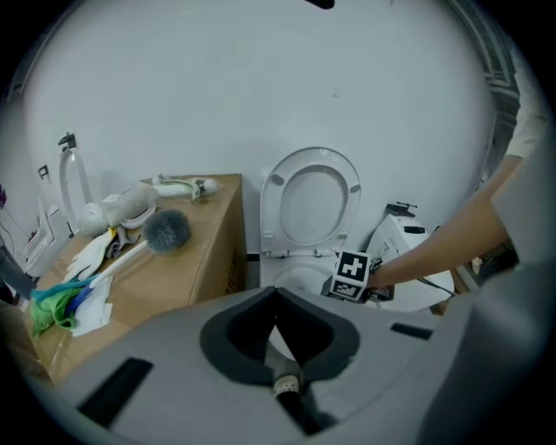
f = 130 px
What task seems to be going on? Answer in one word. Cleaning
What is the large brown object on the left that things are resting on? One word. Box
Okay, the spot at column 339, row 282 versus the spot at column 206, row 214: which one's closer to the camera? The spot at column 339, row 282
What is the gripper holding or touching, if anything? It seems to be holding a dark rod with a pale band, at the bottom of the picture.
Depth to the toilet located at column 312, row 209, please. 44.2 centimeters
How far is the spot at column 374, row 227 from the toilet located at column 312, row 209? 75.5 centimeters
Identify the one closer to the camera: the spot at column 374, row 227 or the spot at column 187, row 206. The spot at column 187, row 206
